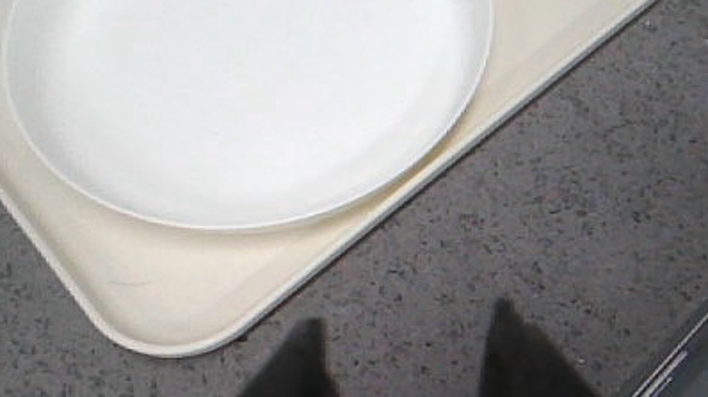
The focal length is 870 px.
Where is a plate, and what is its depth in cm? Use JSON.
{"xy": [242, 47], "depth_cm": 34.8}
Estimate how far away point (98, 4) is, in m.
0.359
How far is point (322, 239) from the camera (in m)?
0.303
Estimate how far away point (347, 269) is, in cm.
30.1
